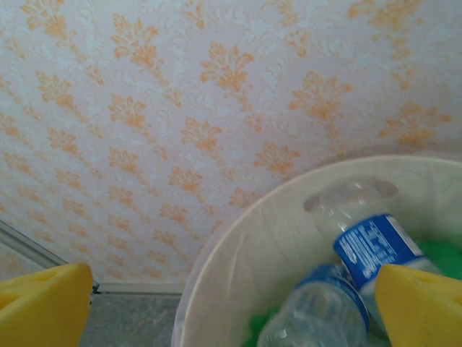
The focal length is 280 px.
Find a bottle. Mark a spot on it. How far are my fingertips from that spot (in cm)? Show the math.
Where the fingertips would meet: pixel (235, 277), depth ≈ 9.3 cm
Bottle: pixel (350, 212), depth ≈ 29.6 cm
Forward = object depth − fingertip depth = 29.6 − 9.3 = 20.3 cm
Right of the fingertips ≈ 12.2 cm
Down from the fingertips ≈ 0.9 cm
Straight-line distance = √(forward² + right² + down²) = √(20.3² + 12.2² + 0.9²) = 23.7 cm
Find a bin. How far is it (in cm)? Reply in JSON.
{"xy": [250, 264], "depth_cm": 28.9}
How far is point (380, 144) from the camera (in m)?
0.29
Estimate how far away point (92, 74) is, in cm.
31.4
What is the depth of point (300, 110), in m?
0.29
